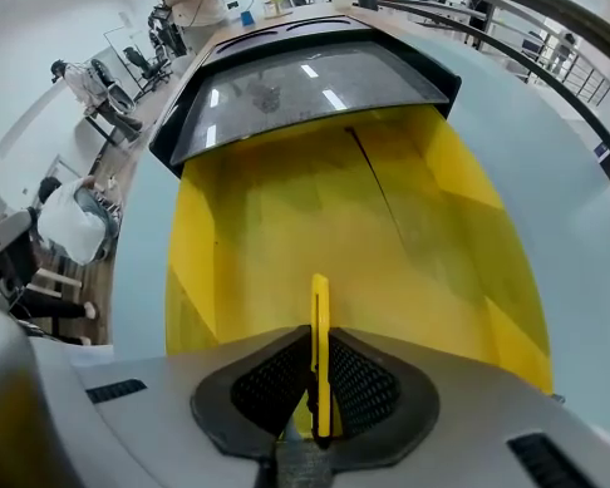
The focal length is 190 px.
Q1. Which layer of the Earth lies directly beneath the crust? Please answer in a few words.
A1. The mantle

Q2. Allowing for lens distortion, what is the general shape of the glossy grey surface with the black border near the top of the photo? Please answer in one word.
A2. Rectangular

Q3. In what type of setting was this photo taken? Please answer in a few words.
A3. An indoor workspace or office

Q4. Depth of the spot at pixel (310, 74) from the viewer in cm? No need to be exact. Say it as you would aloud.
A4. twelve centimetres

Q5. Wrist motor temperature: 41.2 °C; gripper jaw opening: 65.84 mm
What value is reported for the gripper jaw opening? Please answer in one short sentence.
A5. The gripper jaw opening is reported as 65.84 mm.

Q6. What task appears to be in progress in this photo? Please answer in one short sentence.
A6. A gripper is holding a thin yellow object over a yellow container, seemingly to move or place it.

